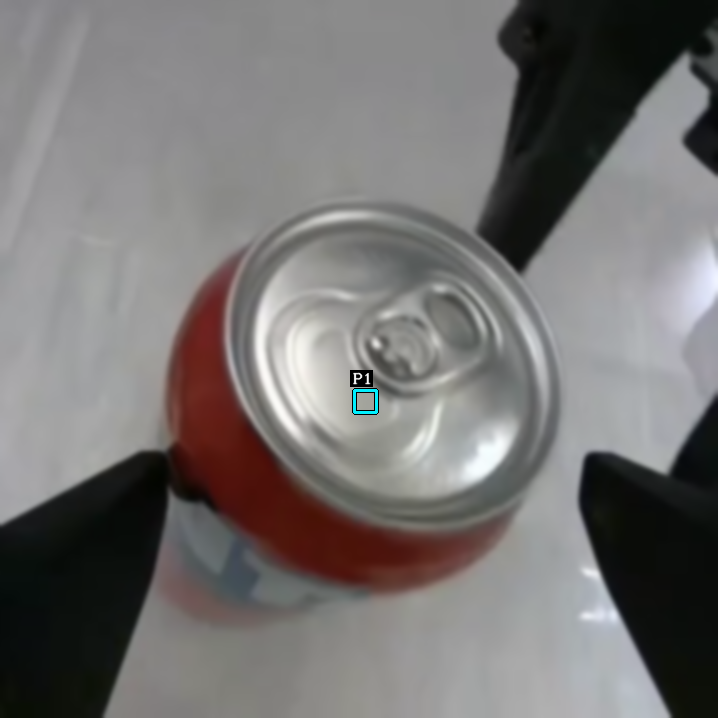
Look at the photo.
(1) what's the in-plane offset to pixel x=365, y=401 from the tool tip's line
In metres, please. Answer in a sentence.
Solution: Move 0.003 m left and 0.022 m up.
